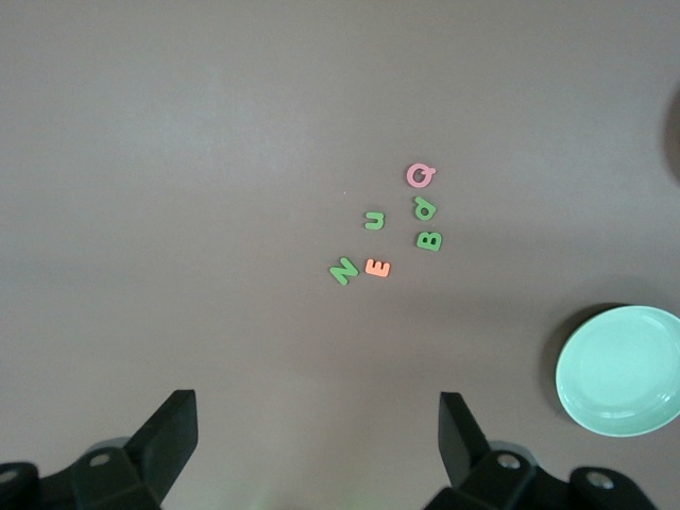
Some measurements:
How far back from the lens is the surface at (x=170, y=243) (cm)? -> 59.6
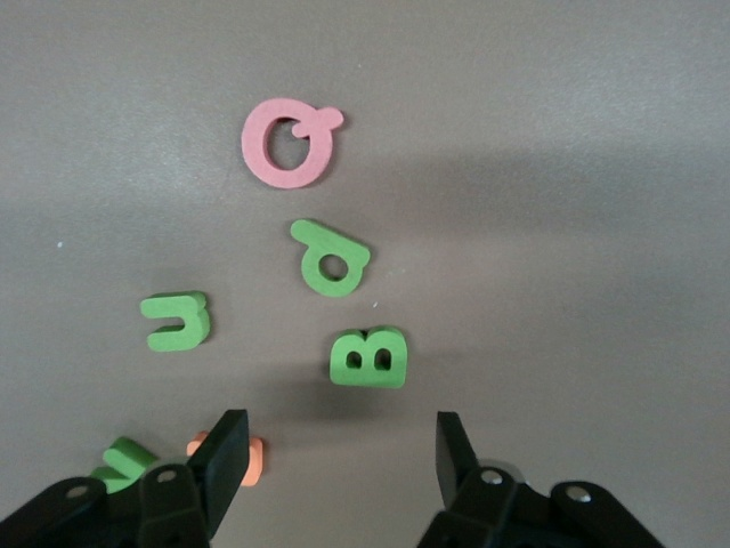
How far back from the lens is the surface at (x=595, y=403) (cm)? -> 19.4
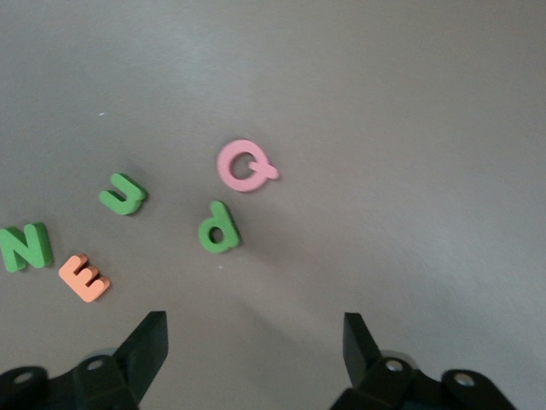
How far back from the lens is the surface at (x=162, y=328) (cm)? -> 14.9
